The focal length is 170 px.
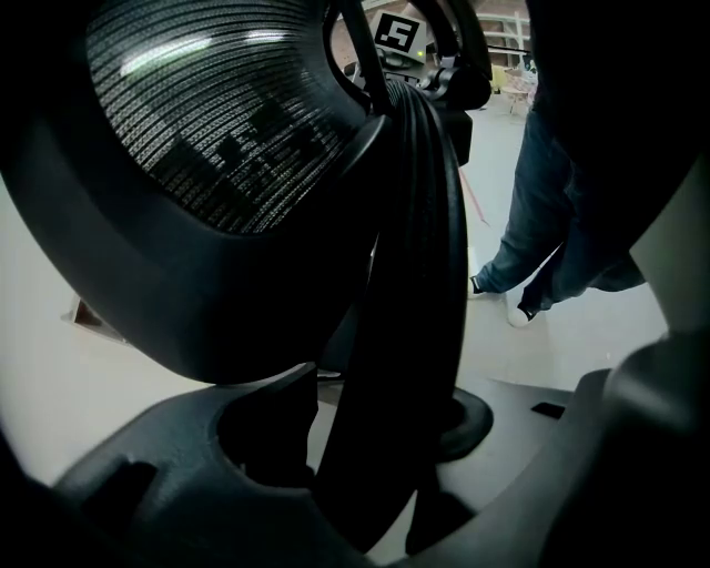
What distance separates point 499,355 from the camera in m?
0.693

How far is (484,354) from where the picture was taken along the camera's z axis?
2.413ft

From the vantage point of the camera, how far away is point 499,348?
707 mm

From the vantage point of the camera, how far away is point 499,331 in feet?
2.438
